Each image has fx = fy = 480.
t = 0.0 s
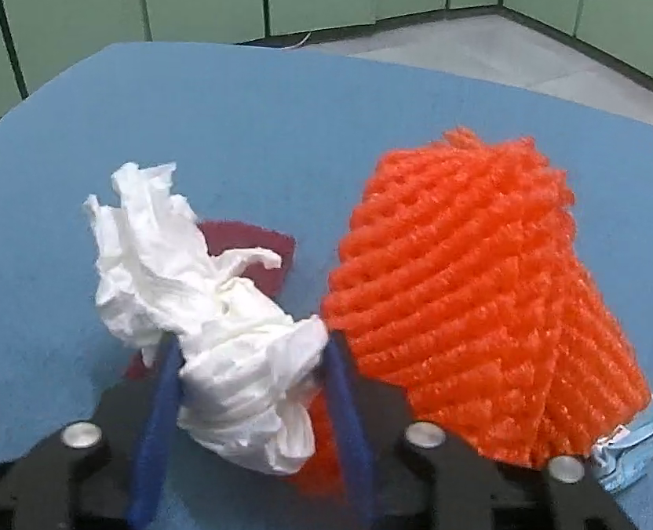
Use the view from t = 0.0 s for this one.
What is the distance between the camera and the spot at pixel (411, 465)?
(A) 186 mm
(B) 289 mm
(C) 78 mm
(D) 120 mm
C
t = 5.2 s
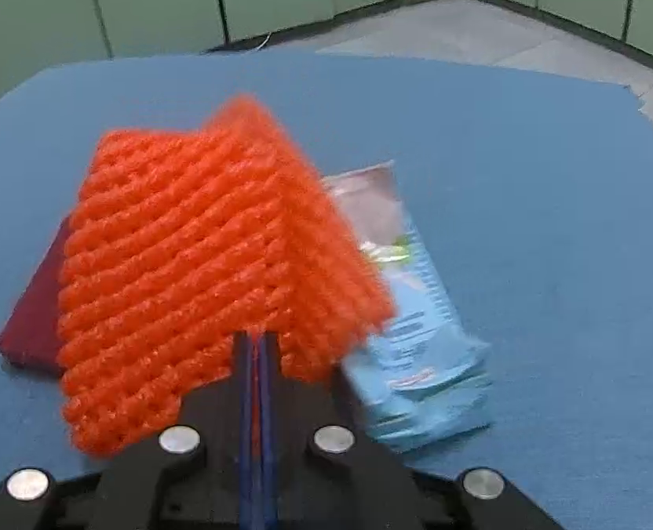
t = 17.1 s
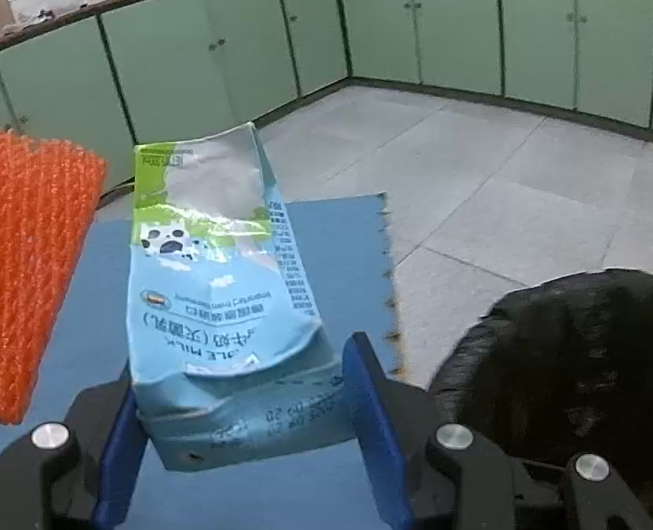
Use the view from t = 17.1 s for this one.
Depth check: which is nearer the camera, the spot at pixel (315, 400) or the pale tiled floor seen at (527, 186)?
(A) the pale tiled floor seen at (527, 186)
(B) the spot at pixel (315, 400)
B
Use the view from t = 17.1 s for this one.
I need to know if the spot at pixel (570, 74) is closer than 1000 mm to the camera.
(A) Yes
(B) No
B
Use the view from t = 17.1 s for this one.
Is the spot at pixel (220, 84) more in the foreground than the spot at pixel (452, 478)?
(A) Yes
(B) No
B
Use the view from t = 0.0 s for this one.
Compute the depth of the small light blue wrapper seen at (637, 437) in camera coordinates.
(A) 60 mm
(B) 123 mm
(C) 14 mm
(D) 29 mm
B
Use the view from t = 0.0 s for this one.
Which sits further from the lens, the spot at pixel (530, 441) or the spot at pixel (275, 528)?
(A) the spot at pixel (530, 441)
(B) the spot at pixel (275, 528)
B
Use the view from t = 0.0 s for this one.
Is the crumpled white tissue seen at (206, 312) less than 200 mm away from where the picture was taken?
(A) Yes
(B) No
A
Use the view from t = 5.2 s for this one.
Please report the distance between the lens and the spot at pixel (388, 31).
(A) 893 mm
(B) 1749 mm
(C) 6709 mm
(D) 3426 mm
B
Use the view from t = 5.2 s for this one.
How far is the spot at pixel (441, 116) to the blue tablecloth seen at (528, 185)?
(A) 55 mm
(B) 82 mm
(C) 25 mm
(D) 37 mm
B
